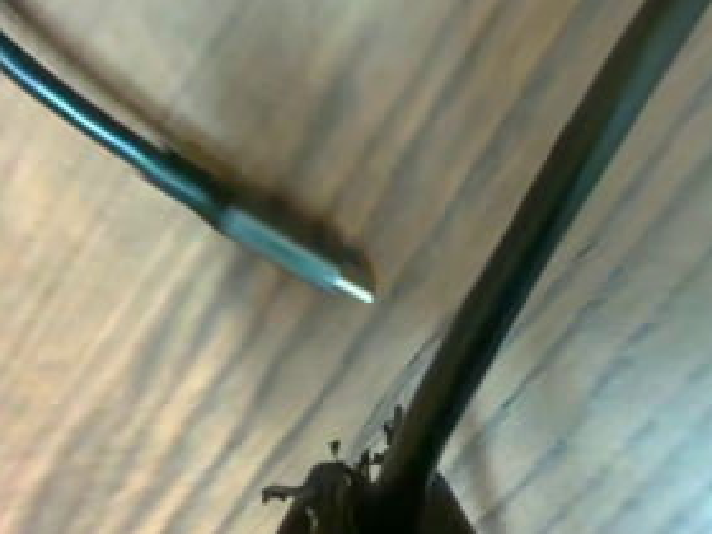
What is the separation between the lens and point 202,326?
0.161 metres

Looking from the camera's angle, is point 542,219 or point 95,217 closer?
point 542,219

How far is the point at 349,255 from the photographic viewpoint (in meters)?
0.151

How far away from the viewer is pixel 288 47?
5.46 inches

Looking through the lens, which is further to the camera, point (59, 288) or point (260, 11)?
point (59, 288)

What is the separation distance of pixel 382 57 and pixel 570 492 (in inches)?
3.55

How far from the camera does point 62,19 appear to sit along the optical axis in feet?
0.471

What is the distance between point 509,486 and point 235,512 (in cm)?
5.7

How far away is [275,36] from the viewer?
0.454ft

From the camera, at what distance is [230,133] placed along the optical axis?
0.146 m

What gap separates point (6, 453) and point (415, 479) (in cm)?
12.4

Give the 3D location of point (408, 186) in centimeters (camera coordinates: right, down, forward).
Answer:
(0.9, -1.4, 14.4)

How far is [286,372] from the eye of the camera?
0.162 metres

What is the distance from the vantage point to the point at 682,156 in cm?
13.4

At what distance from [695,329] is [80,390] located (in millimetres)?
120

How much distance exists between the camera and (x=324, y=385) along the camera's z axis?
16.1cm

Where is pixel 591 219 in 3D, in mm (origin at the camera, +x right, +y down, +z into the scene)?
(41, -8, 141)

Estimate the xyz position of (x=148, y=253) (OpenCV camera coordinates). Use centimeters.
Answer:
(-3.9, -0.3, 15.8)

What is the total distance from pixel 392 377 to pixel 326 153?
0.147 feet

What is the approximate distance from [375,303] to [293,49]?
0.048 meters

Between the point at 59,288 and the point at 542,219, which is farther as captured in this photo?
the point at 59,288
